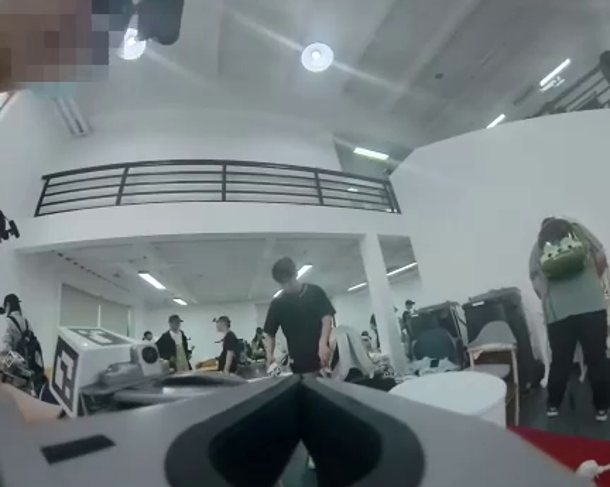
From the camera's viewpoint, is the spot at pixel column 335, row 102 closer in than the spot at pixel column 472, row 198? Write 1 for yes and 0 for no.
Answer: 0
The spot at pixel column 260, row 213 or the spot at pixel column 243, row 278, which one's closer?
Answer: I'd say the spot at pixel column 260, row 213.
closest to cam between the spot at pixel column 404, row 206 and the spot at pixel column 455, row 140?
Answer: the spot at pixel column 455, row 140
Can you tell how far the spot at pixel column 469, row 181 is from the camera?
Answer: Looks like 7.8 feet.
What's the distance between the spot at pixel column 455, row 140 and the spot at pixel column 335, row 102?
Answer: Roughly 7.8 feet in a straight line.
